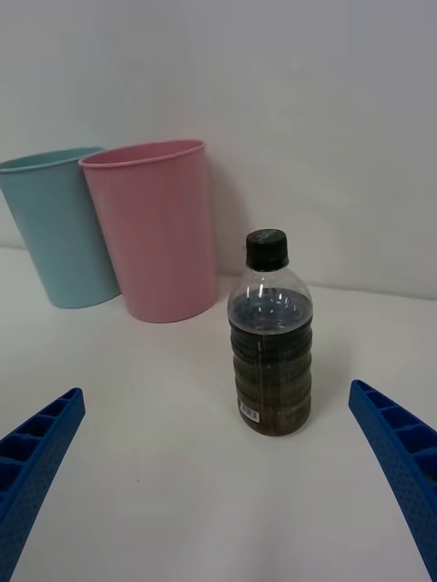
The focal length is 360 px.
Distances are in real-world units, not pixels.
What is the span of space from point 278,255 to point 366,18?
0.31m

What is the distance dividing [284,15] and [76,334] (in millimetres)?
475

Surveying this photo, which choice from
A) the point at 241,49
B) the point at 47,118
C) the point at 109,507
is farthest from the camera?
the point at 47,118

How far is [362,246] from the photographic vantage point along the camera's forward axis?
49.5 cm

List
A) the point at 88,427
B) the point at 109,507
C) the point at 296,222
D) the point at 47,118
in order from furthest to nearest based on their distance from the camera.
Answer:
the point at 47,118 > the point at 296,222 > the point at 88,427 > the point at 109,507

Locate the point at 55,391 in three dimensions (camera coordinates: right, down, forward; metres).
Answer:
(-0.183, 0.113, 0.409)

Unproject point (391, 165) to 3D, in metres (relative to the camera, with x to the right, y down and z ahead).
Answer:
(0.216, -0.156, 0.432)

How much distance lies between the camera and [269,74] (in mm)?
433

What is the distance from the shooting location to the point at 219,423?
344 mm

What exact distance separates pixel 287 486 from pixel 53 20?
665 millimetres

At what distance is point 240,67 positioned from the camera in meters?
0.44

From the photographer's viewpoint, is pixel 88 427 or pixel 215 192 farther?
pixel 215 192

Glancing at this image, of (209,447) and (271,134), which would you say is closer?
(209,447)

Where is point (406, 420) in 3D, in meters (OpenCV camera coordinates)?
(0.063, 0.042, 0.116)

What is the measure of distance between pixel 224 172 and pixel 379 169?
20.7cm

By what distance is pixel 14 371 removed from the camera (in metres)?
0.45

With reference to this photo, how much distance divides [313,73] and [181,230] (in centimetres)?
24.2

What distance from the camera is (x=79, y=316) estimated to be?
55.2 cm

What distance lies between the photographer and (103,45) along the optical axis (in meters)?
0.50

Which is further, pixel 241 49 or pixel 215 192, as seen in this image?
pixel 215 192

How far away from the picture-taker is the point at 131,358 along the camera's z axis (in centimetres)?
44.5

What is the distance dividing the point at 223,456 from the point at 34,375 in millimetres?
266

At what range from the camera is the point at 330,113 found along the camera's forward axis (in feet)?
1.41
